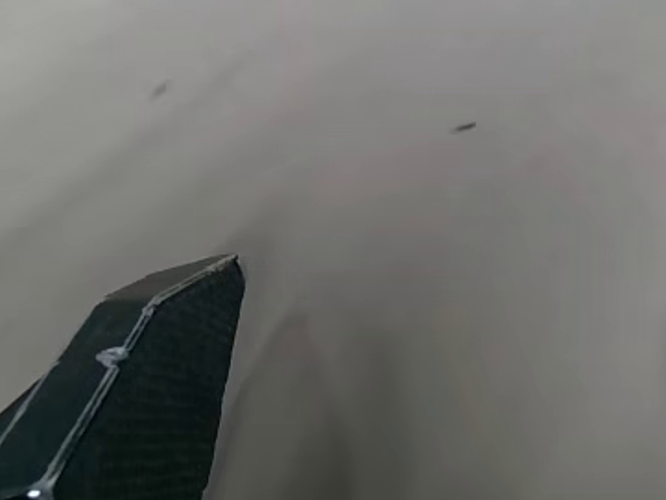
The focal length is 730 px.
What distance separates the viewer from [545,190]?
125 mm

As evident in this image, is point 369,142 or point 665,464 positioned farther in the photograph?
point 369,142

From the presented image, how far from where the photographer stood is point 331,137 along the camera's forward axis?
14.3cm

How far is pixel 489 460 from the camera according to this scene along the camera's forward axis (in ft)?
0.320

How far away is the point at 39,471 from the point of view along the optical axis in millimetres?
62

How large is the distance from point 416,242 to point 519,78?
0.158 ft

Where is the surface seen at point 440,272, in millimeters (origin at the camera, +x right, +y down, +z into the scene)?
(17, 4, 118)

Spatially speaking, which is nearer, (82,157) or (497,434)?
(497,434)

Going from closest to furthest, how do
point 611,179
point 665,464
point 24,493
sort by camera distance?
point 24,493 < point 665,464 < point 611,179

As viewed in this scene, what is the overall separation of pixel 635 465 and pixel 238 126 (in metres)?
0.097

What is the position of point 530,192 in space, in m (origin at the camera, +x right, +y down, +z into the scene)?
(0.035, -0.010, 0.125)

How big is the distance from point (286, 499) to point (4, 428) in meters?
0.043

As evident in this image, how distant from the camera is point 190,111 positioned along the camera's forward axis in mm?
155

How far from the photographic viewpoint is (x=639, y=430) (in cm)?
9.6

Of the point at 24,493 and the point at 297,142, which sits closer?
the point at 24,493

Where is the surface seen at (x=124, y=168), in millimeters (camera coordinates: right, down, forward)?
(-40, -16, 147)

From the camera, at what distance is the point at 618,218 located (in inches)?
4.69

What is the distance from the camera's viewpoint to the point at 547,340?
0.354 ft

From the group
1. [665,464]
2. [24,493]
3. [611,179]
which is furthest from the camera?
[611,179]

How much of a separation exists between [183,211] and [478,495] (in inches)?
2.85

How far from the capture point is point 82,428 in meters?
0.065

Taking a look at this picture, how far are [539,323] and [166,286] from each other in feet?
0.184
